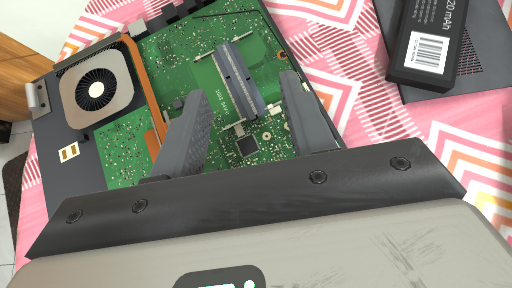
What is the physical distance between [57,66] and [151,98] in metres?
0.111

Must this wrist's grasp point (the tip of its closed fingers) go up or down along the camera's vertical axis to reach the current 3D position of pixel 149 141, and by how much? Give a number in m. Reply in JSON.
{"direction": "down", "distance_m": 0.030}

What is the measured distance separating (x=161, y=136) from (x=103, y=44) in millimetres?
117

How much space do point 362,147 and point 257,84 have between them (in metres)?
0.143

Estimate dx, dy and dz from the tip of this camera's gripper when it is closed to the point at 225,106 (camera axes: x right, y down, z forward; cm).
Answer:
(-1.8, 0.0, 4.7)

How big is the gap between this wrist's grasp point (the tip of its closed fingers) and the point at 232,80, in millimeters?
53

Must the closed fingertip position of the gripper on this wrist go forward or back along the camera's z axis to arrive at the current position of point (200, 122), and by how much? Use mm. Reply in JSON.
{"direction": "back", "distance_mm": 22}

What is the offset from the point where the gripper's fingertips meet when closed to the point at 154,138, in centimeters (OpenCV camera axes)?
(-7.9, 2.8, 4.7)

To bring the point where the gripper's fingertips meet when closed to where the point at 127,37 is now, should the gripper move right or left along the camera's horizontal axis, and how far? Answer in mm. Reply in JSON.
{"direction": "left", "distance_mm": 114}

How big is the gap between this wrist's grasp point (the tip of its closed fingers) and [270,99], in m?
0.046

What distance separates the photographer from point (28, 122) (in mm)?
1150

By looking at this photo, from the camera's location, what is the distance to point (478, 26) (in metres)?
0.189

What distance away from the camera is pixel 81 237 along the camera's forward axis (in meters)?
0.062

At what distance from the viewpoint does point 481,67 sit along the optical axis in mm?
181

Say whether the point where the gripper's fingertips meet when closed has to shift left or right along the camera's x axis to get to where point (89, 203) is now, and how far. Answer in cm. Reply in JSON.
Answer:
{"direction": "left", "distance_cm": 4.3}

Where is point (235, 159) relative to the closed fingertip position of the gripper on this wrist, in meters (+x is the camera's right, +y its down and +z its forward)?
(-0.009, 0.045, 0.035)

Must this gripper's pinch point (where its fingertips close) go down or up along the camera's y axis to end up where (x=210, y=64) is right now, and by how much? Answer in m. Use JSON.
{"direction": "up", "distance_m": 0.039}

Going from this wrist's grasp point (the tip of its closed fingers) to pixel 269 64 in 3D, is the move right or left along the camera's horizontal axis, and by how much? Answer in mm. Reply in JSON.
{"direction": "right", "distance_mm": 19}

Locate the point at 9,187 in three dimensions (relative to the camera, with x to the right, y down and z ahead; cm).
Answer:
(-60.1, 10.6, 56.1)

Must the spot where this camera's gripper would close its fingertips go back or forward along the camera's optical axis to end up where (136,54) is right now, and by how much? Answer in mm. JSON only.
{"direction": "forward", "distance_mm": 63}
